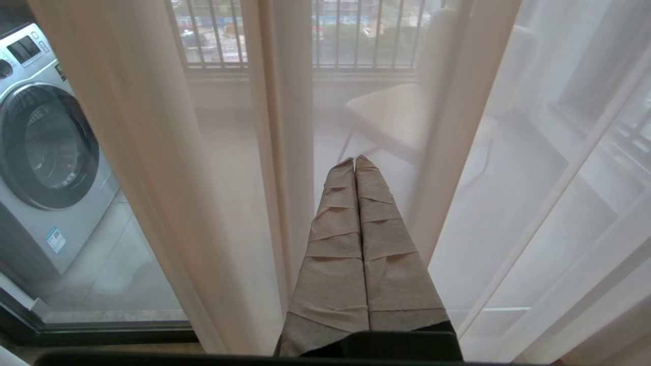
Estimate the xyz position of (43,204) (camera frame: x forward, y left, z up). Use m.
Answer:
(1.155, 1.036, -0.066)

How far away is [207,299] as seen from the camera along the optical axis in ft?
1.805

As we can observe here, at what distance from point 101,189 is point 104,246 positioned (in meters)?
0.264

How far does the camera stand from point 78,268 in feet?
4.402

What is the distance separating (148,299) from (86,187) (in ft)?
1.830

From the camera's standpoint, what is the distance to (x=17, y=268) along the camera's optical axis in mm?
1130

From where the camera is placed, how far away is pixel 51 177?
1.195m

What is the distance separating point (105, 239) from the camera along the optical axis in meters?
1.442

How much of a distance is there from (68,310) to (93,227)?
1.239 ft

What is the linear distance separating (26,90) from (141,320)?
0.898m

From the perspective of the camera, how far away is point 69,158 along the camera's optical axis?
1291mm

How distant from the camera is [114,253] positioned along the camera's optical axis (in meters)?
1.396

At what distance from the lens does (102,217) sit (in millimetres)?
1517

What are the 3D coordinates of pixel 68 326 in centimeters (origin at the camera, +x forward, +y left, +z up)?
(112.5, 91.8, -49.2)

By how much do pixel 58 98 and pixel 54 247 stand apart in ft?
1.876

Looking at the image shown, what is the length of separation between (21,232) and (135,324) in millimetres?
501

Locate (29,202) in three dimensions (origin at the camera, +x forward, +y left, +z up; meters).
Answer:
(1.102, 1.038, -0.055)

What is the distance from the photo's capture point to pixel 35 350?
108.1cm
